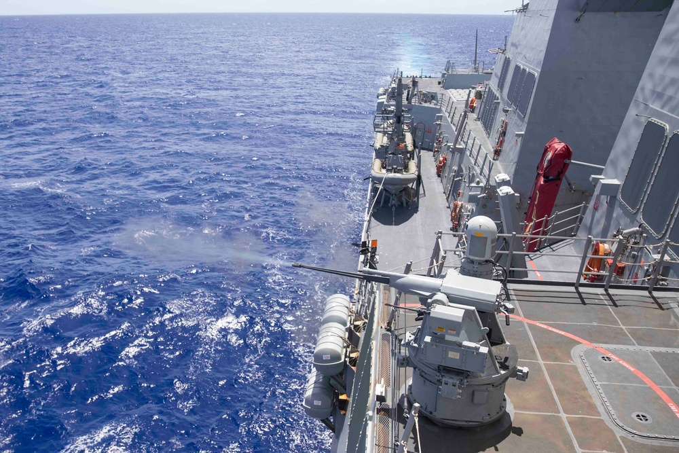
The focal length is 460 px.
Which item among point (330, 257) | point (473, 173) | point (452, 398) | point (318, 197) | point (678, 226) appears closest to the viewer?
point (452, 398)

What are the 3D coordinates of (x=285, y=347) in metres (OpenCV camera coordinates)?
(-2.18, 4.88, 18.72)

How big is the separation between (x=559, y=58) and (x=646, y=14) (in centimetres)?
269

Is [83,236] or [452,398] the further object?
[83,236]

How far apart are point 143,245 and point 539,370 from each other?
73.5 ft

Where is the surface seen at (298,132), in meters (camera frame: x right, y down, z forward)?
(-4.29, -9.86, 48.41)

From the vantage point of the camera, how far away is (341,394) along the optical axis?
12.4 meters

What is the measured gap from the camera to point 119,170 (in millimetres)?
35500

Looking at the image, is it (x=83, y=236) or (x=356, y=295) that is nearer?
(x=356, y=295)

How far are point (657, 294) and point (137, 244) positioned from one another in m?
23.6

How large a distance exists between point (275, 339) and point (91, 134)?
35006 mm

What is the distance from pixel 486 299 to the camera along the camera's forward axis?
21.3ft

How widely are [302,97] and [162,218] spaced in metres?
40.9

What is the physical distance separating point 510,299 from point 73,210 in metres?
27.3

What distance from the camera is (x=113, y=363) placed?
17.3 meters

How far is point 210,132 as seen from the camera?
47.4 meters

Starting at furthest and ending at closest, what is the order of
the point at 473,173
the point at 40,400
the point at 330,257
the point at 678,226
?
the point at 330,257 → the point at 473,173 → the point at 40,400 → the point at 678,226

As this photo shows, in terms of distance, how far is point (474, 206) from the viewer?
17.1 meters

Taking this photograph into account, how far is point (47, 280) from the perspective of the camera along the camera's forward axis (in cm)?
2162

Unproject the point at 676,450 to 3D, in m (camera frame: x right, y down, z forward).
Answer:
(4.91, 3.27, 6.76)

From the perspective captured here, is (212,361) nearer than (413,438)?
No

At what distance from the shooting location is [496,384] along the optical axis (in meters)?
6.68

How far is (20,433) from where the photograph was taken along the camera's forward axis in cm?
1432
